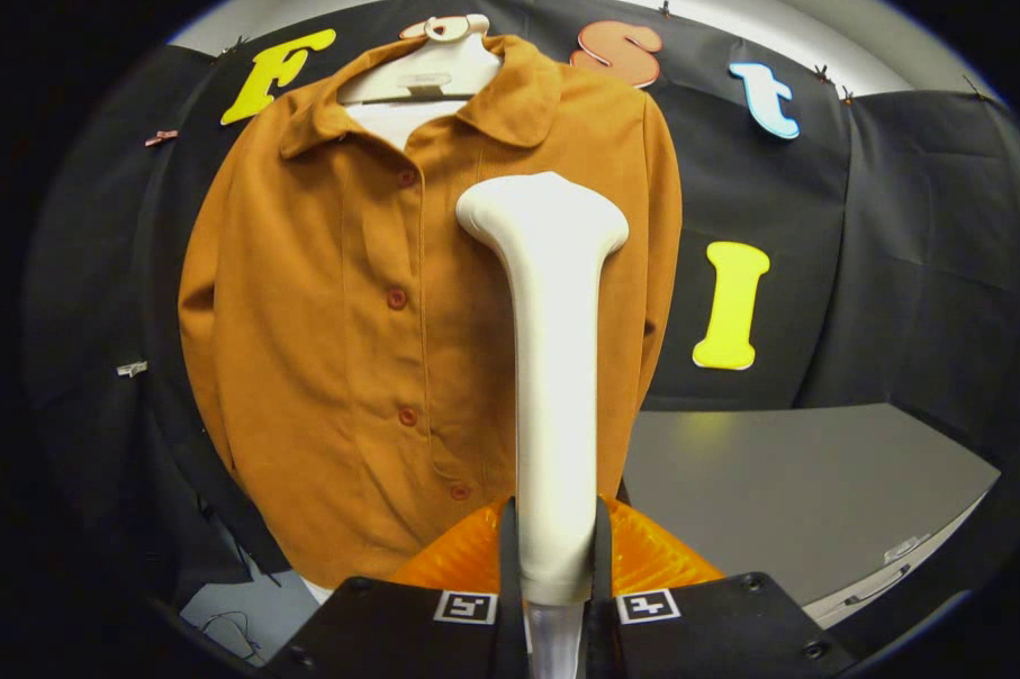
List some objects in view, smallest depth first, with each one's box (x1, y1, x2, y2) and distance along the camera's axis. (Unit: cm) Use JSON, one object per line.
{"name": "brown button-up shirt", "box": [179, 35, 681, 587], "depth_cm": 24.5}
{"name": "yellow letter", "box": [693, 242, 769, 370], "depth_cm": 77.1}

